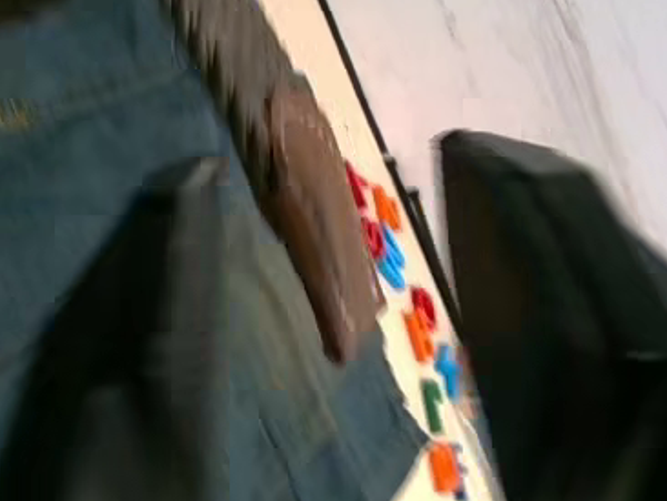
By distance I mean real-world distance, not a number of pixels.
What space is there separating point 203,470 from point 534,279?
0.04 meters

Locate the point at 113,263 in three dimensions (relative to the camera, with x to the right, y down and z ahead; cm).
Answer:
(-2.4, 0.1, 7.6)

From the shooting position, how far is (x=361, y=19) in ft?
2.15

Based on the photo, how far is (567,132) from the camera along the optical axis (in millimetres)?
653

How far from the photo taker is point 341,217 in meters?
0.10

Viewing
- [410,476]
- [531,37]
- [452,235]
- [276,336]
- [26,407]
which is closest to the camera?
[26,407]

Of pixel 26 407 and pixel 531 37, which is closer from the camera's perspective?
pixel 26 407

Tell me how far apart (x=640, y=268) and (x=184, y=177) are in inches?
2.26

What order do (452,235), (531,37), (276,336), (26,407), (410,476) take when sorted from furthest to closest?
(531,37)
(410,476)
(276,336)
(452,235)
(26,407)

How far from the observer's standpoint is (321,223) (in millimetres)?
99

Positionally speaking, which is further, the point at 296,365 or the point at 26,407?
the point at 296,365

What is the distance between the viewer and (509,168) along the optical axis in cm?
8.0

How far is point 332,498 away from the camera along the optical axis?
14.14 inches

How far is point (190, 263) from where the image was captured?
0.260 feet

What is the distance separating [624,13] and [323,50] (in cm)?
26.0

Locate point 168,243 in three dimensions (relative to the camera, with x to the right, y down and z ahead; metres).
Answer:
(-0.018, -0.001, 0.079)

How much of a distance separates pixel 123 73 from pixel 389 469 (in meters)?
0.29

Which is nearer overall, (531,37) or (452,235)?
(452,235)

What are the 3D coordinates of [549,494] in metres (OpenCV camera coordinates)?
(0.021, 0.024, 0.075)

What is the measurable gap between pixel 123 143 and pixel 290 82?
0.652 ft

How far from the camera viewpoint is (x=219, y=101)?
0.311ft

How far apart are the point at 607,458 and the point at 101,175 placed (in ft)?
0.78

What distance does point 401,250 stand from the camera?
64.8 cm
